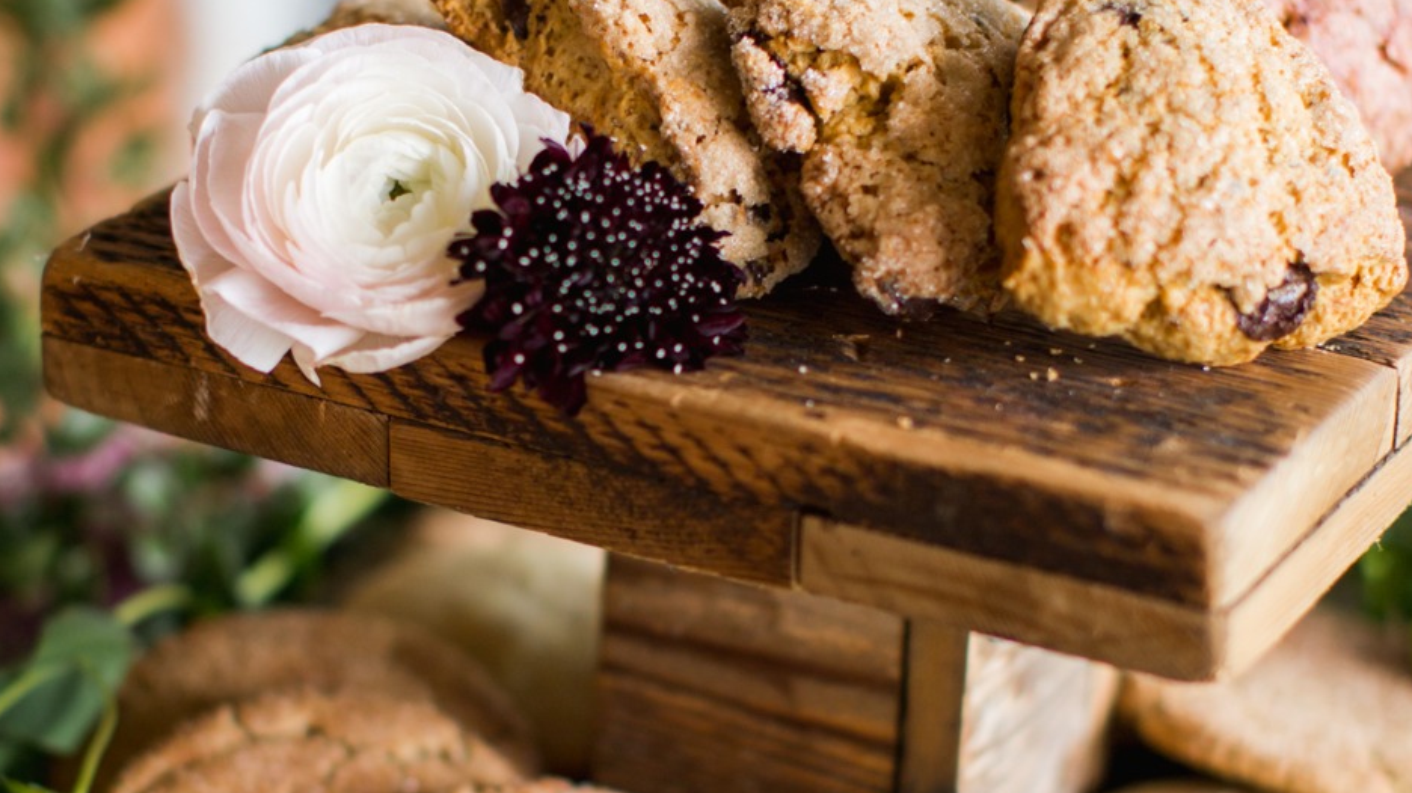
### depth from camera for the pale pink ranunculus flower at (349,193)
(in cm)
53.4

### The spot at (457,269) and the pale pink ranunculus flower at (349,193): distance, in cm?
2.2

### Straight-line distance, the wooden pedestal post at (844,722) to the dark purple scabiosa flower at (596,275), in cm?
13.3

### In this image, which is closer: the dark purple scabiosa flower at (596,275) or the wooden pedestal post?
dark purple scabiosa flower

### how far away is the spot at (506,403) from the camera in this shot
(in cm)
53.7

### Camera-to-spot at (656,358) range, in cm?
53.1

### What's the distance from my viewpoint to the spot at (331,174), in cm?
53.2

